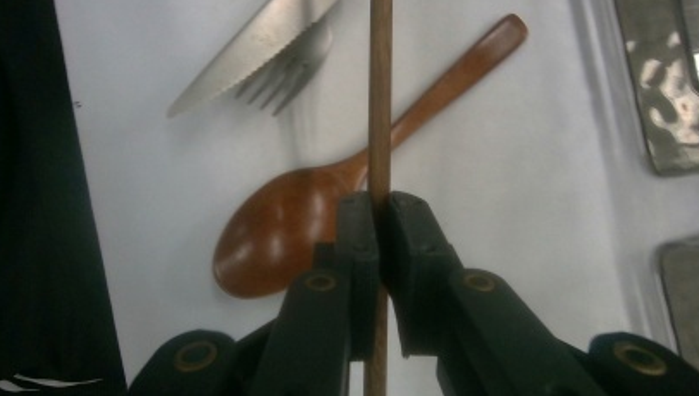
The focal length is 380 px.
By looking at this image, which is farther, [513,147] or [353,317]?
[513,147]

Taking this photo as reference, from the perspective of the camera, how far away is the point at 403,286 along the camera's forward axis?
0.240 feet

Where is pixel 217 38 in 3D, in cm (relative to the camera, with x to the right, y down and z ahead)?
(-5.9, -7.2, 16.7)

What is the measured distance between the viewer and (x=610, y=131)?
193 millimetres

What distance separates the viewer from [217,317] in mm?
165

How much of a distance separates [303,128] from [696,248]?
0.644ft

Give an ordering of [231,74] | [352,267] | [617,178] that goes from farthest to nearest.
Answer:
[617,178] → [231,74] → [352,267]

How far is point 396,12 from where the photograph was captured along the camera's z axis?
178 mm

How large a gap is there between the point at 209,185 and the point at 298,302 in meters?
0.120

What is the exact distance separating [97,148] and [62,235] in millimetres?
71

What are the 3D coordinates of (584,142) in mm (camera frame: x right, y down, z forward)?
(120, -29, 191)

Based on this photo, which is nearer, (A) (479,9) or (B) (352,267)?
(B) (352,267)

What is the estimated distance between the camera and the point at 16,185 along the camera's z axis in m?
0.190

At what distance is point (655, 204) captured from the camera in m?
0.196

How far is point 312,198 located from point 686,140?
173mm

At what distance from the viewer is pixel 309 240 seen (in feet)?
0.504

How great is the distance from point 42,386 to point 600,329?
327 millimetres

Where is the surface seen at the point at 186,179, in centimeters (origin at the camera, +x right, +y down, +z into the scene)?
(-7.2, -0.8, 16.4)

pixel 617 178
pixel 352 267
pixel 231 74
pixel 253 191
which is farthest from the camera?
pixel 617 178

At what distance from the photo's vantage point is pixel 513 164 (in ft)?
0.609

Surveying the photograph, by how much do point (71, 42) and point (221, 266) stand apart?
0.385 ft

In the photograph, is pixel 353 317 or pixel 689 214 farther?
pixel 689 214

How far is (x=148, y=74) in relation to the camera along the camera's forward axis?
0.163 m
